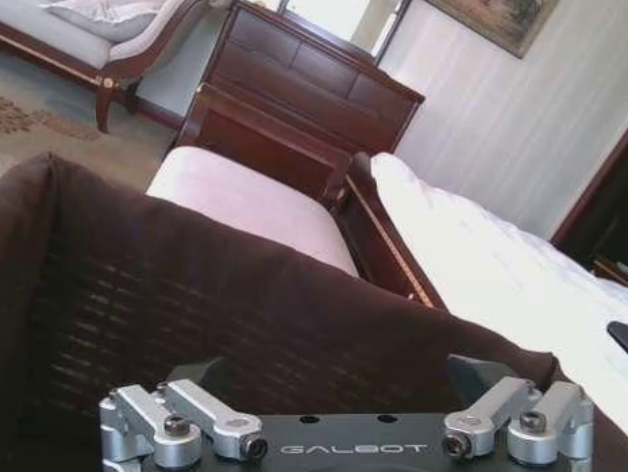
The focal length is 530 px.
<question>Can you estimate how far the spot at pixel (357, 333) is from the spot at pixel (309, 265)? In cm, please. Just the number.</question>
<answer>6.4</answer>
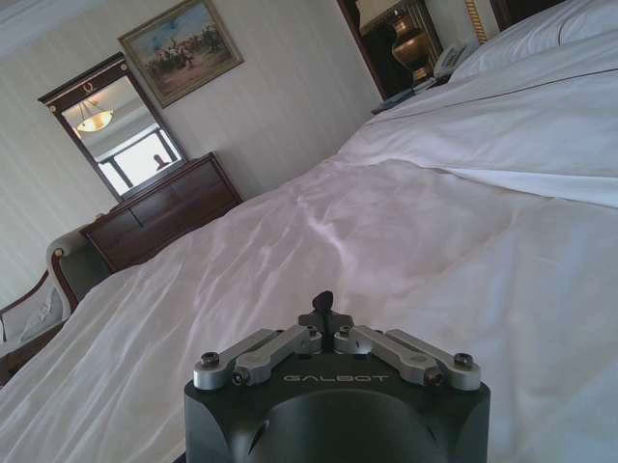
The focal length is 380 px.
<question>Can you estimate how far the spot at pixel (553, 358) is from the spot at pixel (275, 86)? In cm, please. Just the number.</question>
<answer>335.2</answer>
